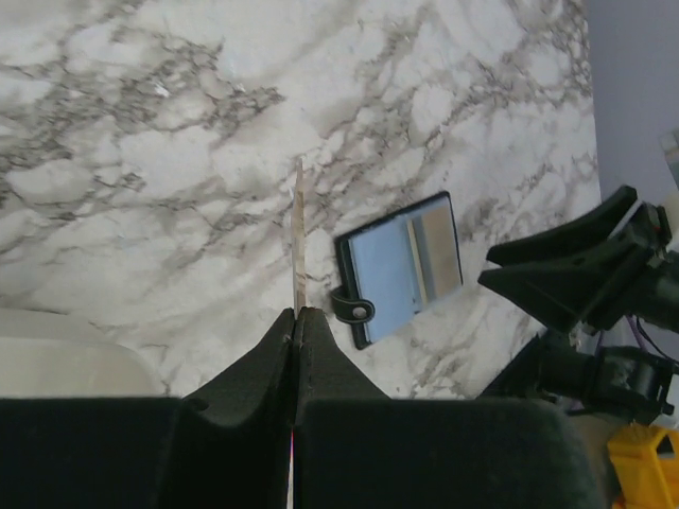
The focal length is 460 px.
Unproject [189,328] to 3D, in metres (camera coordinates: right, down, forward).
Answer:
(-0.099, 0.049, 0.299)

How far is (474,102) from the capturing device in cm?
49.4

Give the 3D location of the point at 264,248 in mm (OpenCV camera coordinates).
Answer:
(-55, -4, 333)

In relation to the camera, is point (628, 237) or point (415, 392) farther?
point (415, 392)

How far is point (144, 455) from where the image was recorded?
0.101 feet

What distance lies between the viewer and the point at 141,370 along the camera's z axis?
0.20 m

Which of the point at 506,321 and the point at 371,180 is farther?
the point at 506,321

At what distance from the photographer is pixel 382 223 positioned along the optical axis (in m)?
0.40

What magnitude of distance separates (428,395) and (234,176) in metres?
0.31

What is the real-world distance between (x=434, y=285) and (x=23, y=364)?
1.144ft

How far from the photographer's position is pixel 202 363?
1.006 feet

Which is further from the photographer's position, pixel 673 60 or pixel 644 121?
pixel 644 121

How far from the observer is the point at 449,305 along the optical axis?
49.2 cm

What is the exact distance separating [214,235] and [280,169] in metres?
0.07

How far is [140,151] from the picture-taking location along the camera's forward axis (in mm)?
270

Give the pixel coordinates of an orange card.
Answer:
(299, 239)

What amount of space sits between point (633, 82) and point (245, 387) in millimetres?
797

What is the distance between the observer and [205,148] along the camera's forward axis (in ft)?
0.97
